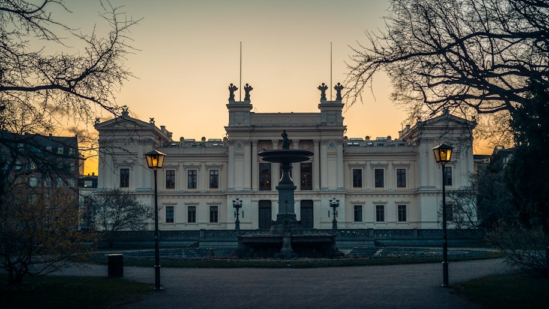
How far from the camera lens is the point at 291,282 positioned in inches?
611

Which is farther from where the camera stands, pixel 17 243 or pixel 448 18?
pixel 17 243

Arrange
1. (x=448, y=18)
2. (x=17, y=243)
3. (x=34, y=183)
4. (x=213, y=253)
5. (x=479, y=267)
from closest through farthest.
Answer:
(x=448, y=18) < (x=17, y=243) < (x=479, y=267) < (x=213, y=253) < (x=34, y=183)

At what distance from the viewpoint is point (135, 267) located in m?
21.5

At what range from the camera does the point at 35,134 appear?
37.3ft

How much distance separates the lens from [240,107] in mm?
58705

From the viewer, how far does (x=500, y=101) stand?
1303 cm

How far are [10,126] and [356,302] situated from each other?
773 centimetres

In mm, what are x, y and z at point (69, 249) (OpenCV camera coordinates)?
(-5339, 2469, 14785)

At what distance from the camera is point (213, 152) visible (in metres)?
60.2

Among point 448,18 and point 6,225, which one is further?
point 6,225

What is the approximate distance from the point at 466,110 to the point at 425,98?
1.29 m

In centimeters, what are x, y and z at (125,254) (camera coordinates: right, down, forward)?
(-787, 529, 2986)

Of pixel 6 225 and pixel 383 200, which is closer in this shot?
pixel 6 225

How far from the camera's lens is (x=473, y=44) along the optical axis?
11.6 meters

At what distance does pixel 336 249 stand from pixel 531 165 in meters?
15.9

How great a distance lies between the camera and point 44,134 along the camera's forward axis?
1182 cm

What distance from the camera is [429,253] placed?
29.2 m

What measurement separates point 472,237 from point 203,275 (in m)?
22.2

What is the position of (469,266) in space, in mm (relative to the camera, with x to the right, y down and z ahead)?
(7266, 4158, 20722)

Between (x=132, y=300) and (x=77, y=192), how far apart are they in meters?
2.67

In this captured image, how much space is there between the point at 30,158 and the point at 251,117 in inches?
1875

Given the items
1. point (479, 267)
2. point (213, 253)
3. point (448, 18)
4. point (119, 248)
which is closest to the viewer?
point (448, 18)
